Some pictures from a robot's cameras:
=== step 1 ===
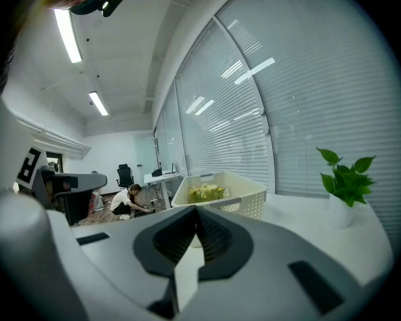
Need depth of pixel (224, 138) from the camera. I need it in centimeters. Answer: approximately 72.6cm
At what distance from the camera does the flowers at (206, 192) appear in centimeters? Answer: approximately 44.6cm
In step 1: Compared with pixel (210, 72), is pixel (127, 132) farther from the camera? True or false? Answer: true
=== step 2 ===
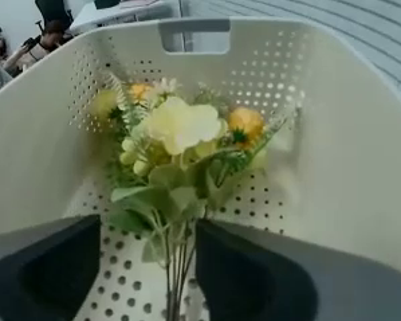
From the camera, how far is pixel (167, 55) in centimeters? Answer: approximately 19.6cm
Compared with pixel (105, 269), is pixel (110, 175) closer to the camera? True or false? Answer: false
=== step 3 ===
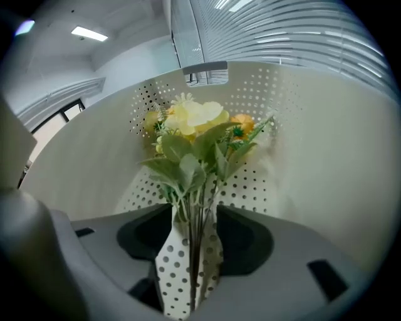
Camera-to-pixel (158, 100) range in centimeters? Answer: approximately 16.9cm
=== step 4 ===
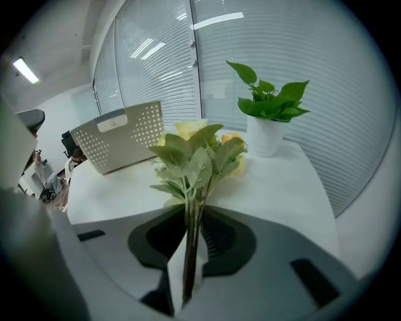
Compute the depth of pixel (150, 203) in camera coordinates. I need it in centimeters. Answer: approximately 14.3cm
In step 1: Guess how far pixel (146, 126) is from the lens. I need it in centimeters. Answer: approximately 383.6cm
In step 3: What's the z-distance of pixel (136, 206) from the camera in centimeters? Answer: approximately 13.2cm
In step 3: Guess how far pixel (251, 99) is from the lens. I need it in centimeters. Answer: approximately 12.4cm
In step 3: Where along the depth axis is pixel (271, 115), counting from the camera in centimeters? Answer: approximately 11.9cm
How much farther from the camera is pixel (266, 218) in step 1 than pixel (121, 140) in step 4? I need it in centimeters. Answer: 10.0cm
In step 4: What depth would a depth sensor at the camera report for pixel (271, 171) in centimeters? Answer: approximately 17.8cm
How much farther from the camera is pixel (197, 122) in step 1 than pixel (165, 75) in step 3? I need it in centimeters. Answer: 87.3cm
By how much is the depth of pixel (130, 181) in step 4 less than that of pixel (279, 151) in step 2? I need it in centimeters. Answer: 4.6cm
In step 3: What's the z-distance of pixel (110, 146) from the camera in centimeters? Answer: approximately 11.4cm
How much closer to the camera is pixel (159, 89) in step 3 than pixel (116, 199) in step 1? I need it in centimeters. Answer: 135.5cm
